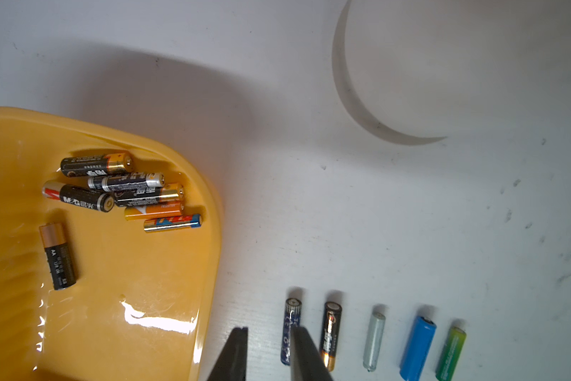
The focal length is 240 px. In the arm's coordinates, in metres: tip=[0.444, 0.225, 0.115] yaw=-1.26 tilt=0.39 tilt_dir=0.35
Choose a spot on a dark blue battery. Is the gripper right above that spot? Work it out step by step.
Dark blue battery: at (291, 317)
Spot straight below the gripper: (268, 259)
Error right in the picture ≈ 0.018 m
Error up in the picture ≈ -0.039 m
Picture right, in the arm's axes = (cos(yaw), sin(yaw)) = (cos(-1.26), sin(-1.26)) = (0.306, -0.952)
Picture up, in the arm's axes = (-sin(yaw), cos(yaw)) = (0.952, 0.306)
Move = error right × picture right + error up × picture up = 0.018 × (0.306, -0.952) + (-0.039) × (0.952, 0.306) = (-0.032, -0.029) m
New position = tip + move = (0.444, 0.225) + (-0.032, -0.029) = (0.412, 0.196) m
Length of the move = √((-0.032)² + (-0.029)²) = 0.043 m
Lined up (within 0.02 m)? 0.043 ≥ 0.02, so no
